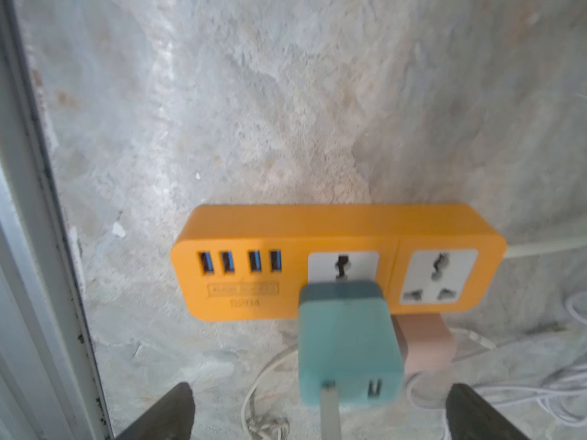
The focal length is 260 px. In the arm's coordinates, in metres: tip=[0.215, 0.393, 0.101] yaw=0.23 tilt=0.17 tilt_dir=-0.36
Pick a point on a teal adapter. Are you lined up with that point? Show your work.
Teal adapter: at (347, 341)
Spot straight below the gripper: (321, 394)
Gap right in the image ~ 0.012 m
Gap up in the image ~ 0.008 m
Image right, in the arm's axes = (cos(yaw), sin(yaw)) = (cos(0.23), sin(0.23)) = (0.974, 0.228)
Image up, in the arm's axes = (-sin(yaw), cos(yaw)) = (-0.228, 0.974)
Move = gap right * image right + gap up * image up = 0.012 * (0.974, 0.228) + 0.008 * (-0.228, 0.974) = (0.010, 0.011) m
Goal = tip + move = (0.215, 0.393) + (0.010, 0.011) = (0.225, 0.404) m
Length of the move = sqrt(0.010**2 + 0.011**2) = 0.015 m
Lined up (within 0.02 m)? 0.015 < 0.02, so yes
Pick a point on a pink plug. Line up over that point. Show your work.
Pink plug: at (428, 341)
Spot straight below the gripper: (321, 394)
Gap right in the image ~ 0.064 m
Gap up in the image ~ -0.024 m (as if seen from straight overhead; perspective puts the point's pixel above the landing spot)
Image right, in the arm's axes = (cos(yaw), sin(yaw)) = (cos(0.23), sin(0.23)) = (0.974, 0.228)
Image up, in the arm's axes = (-sin(yaw), cos(yaw)) = (-0.228, 0.974)
Move = gap right * image right + gap up * image up = 0.064 * (0.974, 0.228) + (-0.024) * (-0.228, 0.974) = (0.068, -0.009) m
Goal = tip + move = (0.215, 0.393) + (0.068, -0.009) = (0.283, 0.384) m
Length of the move = sqrt(0.068**2 + (-0.009)**2) = 0.069 m
Lined up before the move (within 0.02 m)? 0.069 >= 0.02, so no
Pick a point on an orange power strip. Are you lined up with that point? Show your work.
Orange power strip: at (337, 261)
Spot straight below the gripper: (321, 394)
Gap right in the image ~ 0.014 m
Gap up in the image ~ 0.020 m
Image right, in the arm's axes = (cos(yaw), sin(yaw)) = (cos(0.23), sin(0.23)) = (0.974, 0.228)
Image up, in the arm's axes = (-sin(yaw), cos(yaw)) = (-0.228, 0.974)
Move = gap right * image right + gap up * image up = 0.014 * (0.974, 0.228) + 0.020 * (-0.228, 0.974) = (0.009, 0.023) m
Goal = tip + move = (0.215, 0.393) + (0.009, 0.023) = (0.224, 0.416) m
Length of the move = sqrt(0.009**2 + 0.023**2) = 0.025 m
Lined up (within 0.02 m)? 0.025 >= 0.02, so no
